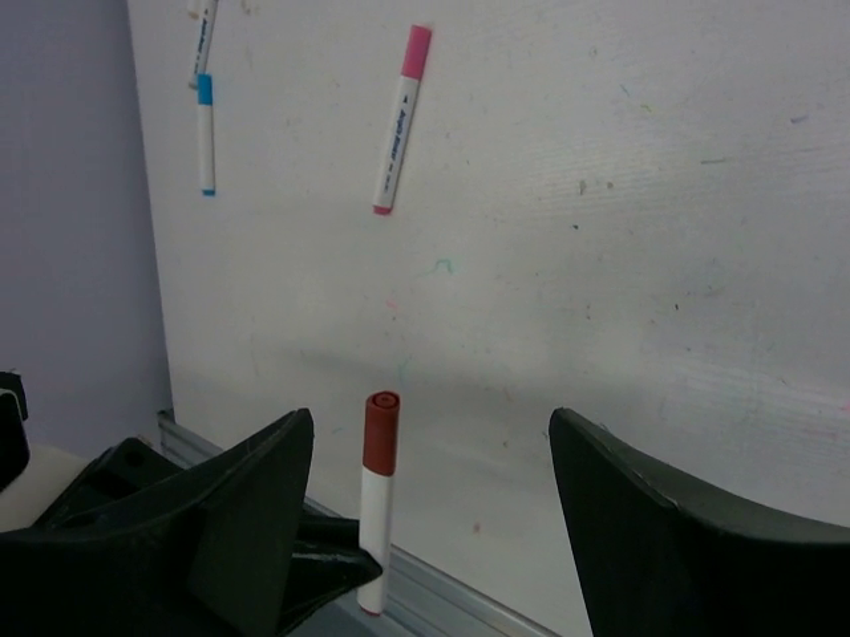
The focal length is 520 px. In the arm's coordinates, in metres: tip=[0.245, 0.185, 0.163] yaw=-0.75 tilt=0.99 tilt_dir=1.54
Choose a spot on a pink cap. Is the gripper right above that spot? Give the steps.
Pink cap: at (420, 33)
Where the gripper would land: (653, 322)
Gap right in the image ≈ -0.155 m
Gap up in the image ≈ 0.163 m
Image right, in the arm's axes = (cos(yaw), sin(yaw)) = (cos(-0.75), sin(-0.75)) = (0.732, -0.682)
Image up, in the arm's axes = (-sin(yaw), cos(yaw)) = (0.682, 0.732)
Move = gap right × image right + gap up × image up = -0.155 × (0.732, -0.682) + 0.163 × (0.682, 0.732) = (-0.002, 0.225) m
New position = tip + move = (0.245, 0.185) + (-0.002, 0.225) = (0.243, 0.410) m
Length of the move = √((-0.002)² + 0.225²) = 0.225 m
Lined up (within 0.02 m)? 0.225 ≥ 0.02, so no
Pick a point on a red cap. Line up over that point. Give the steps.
Red cap: at (385, 404)
Where the gripper would land: (653, 322)
Gap right in the image ≈ -0.029 m
Gap up in the image ≈ -0.014 m
Image right, in the arm's axes = (cos(yaw), sin(yaw)) = (cos(-0.75), sin(-0.75)) = (0.732, -0.682)
Image up, in the arm's axes = (-sin(yaw), cos(yaw)) = (0.682, 0.732)
Move = gap right × image right + gap up × image up = -0.029 × (0.732, -0.682) + (-0.014) × (0.682, 0.732) = (-0.031, 0.010) m
New position = tip + move = (0.245, 0.185) + (-0.031, 0.010) = (0.214, 0.195) m
Length of the move = √((-0.031)² + 0.010²) = 0.033 m
Lined up already (within 0.02 m)? 0.033 ≥ 0.02, so no
